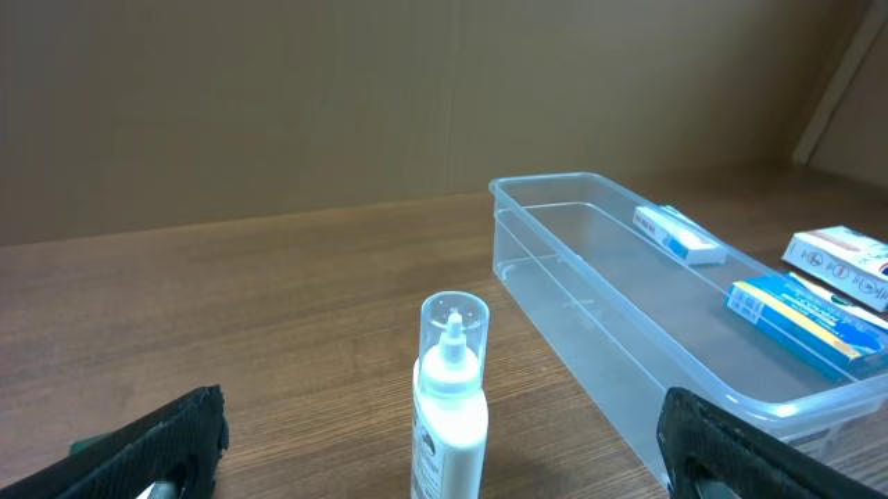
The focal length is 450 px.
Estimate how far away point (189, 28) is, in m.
0.462
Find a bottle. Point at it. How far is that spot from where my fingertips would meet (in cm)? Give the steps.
Where the fingertips would meet: at (441, 409), depth ≈ 9.5 cm
Bottle: at (454, 456), depth ≈ 18.5 cm
Forward = object depth − fingertip depth = 18.5 − 9.5 = 9.0 cm
Right of the fingertips ≈ 0.5 cm
Down from the fingertips ≈ 5.1 cm
Distance = √(forward² + right² + down²) = √(9.0² + 0.5² + 5.1²) = 10.4 cm
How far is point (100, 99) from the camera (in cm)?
46.4
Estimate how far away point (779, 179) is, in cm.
77.5
